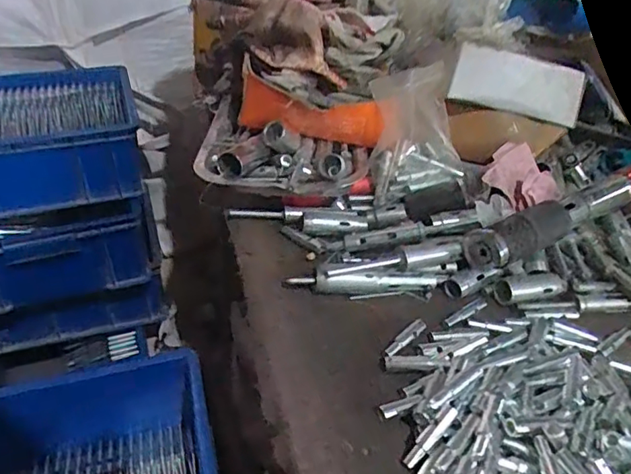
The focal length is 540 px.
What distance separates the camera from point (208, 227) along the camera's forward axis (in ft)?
4.270

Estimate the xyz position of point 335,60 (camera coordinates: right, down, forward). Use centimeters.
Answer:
(2.1, -18.5, 56.5)

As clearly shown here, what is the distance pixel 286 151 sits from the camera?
1.836 feet

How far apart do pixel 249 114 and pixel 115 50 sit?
0.534m

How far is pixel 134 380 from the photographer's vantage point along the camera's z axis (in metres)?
0.666

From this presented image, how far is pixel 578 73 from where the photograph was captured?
0.619 m

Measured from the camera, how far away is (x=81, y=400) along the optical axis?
66.3cm

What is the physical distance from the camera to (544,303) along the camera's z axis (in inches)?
19.56

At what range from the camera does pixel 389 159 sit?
0.580m

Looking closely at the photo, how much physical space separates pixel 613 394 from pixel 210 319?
101.3 centimetres

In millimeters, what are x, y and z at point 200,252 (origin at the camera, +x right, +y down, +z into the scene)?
(-281, 39, 1315)

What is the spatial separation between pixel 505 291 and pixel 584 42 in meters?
0.322

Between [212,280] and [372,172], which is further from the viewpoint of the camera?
[212,280]

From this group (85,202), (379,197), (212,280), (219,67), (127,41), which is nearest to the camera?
(379,197)

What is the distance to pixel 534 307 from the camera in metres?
0.492

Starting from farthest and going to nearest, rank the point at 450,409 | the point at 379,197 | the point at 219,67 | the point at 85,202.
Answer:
the point at 85,202 > the point at 219,67 > the point at 379,197 > the point at 450,409

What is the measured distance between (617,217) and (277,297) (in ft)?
1.273

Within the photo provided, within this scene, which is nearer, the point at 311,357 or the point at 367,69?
the point at 311,357

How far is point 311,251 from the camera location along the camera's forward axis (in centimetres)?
53.8

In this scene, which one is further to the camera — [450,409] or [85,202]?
[85,202]

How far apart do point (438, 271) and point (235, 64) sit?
1.132 ft

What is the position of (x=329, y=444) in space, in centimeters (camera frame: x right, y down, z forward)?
(1.0, 14.5, 37.8)

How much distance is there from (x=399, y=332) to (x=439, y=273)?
0.299ft
